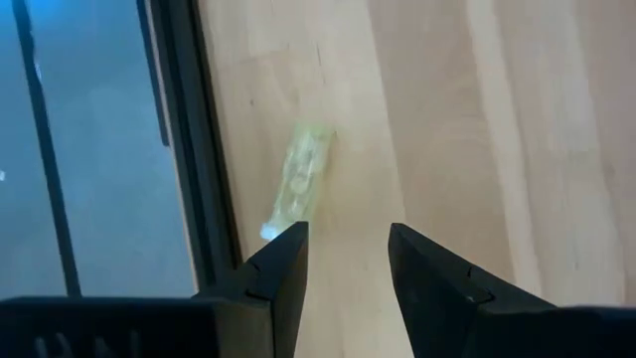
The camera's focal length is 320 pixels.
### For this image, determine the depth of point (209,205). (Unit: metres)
0.180

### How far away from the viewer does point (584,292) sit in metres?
0.152

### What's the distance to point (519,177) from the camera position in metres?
0.158

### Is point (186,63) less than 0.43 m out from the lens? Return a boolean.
True

